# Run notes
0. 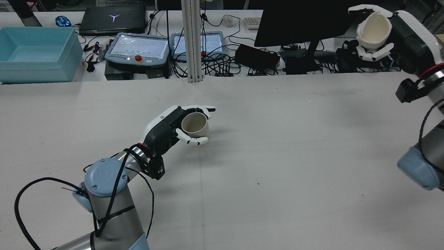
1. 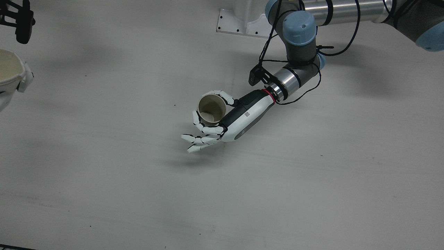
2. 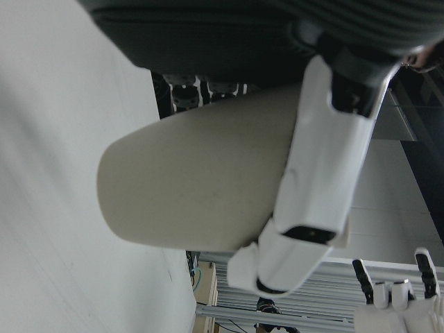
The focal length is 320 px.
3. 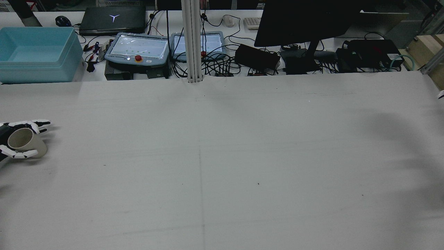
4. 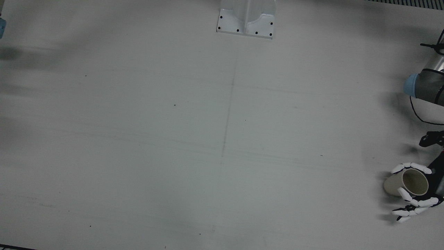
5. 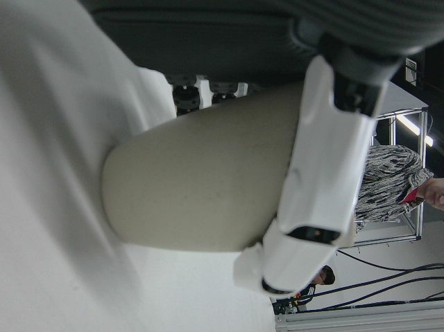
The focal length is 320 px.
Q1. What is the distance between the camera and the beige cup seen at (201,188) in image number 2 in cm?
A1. 12 cm

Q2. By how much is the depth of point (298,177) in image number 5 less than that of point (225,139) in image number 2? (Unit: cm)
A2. 3 cm

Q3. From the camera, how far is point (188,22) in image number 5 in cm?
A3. 8 cm

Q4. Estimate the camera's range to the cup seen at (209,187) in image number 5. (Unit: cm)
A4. 11 cm

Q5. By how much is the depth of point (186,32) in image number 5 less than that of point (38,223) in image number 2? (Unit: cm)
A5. 22 cm

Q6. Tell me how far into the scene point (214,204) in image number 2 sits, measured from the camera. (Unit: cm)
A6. 12 cm

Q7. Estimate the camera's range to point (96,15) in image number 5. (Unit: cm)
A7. 8 cm

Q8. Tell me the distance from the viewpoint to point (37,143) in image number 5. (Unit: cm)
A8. 11 cm

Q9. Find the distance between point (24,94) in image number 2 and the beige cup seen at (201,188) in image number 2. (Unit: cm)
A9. 24 cm

